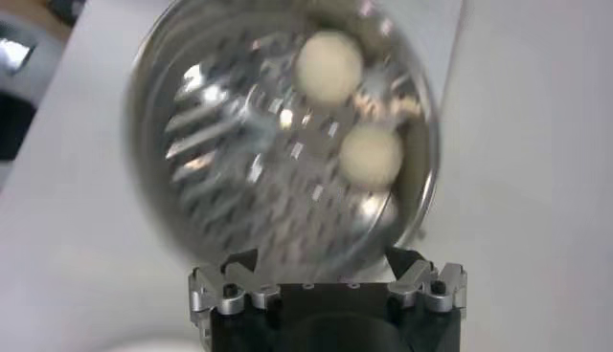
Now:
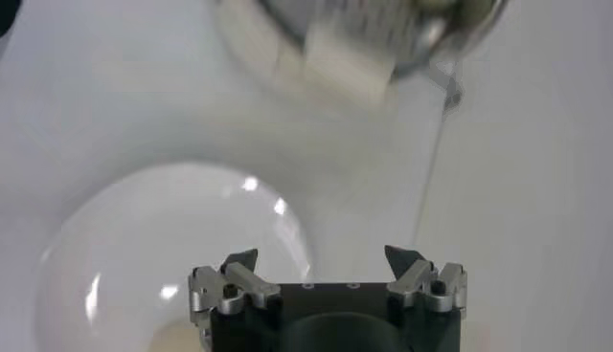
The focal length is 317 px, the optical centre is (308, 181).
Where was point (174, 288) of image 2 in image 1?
out of view
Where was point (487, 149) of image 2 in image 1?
hidden
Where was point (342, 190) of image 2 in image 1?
hidden
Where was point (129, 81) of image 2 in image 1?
[88, 262]
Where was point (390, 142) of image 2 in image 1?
hidden
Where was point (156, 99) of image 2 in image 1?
[113, 275]
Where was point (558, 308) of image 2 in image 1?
out of view
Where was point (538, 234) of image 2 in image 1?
out of view
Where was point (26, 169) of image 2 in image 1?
out of view
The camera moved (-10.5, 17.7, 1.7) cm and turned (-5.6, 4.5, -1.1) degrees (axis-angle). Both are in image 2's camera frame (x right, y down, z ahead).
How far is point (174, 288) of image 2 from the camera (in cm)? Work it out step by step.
Match in image 1: out of view, so can't triangulate
Depth by eye ~ 39.0 cm
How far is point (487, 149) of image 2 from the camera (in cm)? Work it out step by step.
Match in image 1: hidden, so can't triangulate
Depth by eye ~ 55.5 cm
